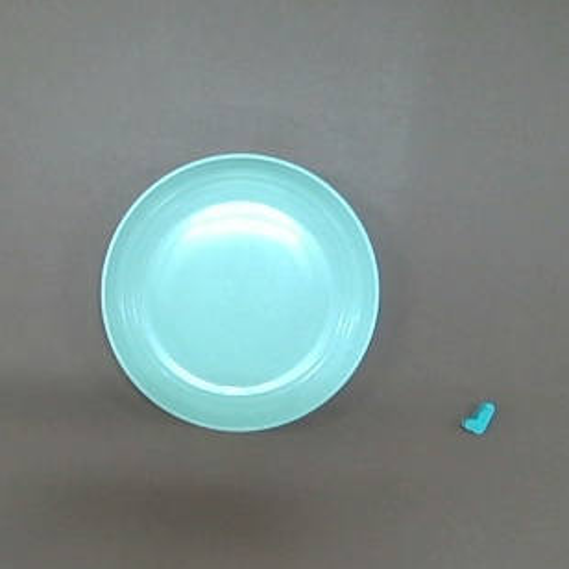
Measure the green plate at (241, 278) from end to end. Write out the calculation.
True size ≈ 19.8 cm
Edge pixels: (240, 154), (240, 431)
Apparent size = 431 − 154 = 277 px
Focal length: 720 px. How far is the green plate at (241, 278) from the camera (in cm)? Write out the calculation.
Distance = focal length × true size ÷ apparent size = 720 × 19.8 ÷ 277 = 51.5 cm
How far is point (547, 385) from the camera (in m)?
0.543
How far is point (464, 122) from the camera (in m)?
0.515
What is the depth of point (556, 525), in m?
0.559
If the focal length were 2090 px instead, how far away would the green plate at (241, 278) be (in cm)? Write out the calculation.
Distance = focal length × true size ÷ apparent size = 2090 × 19.8 ÷ 277 = 149.4 cm
